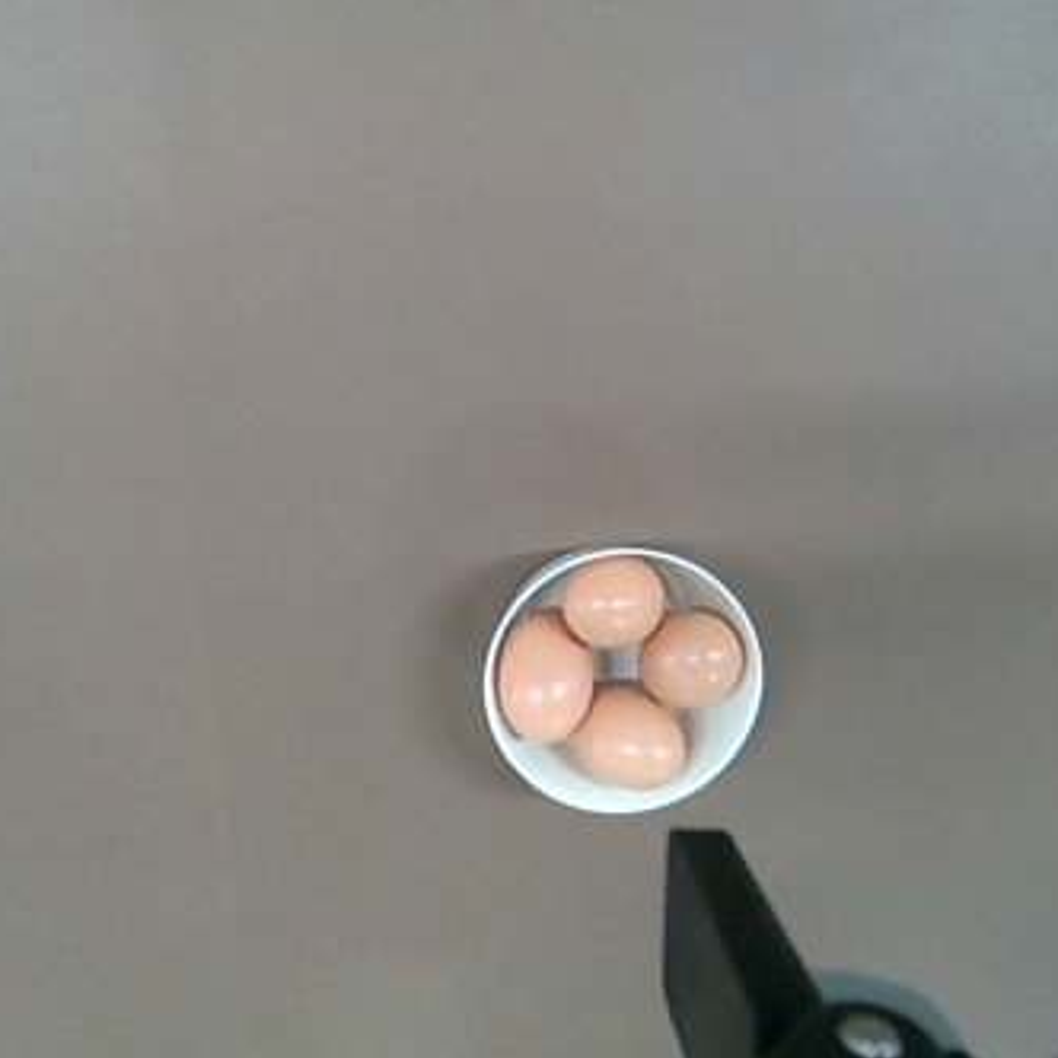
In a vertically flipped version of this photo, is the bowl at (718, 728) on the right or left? right
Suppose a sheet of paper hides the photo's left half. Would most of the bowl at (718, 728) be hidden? no
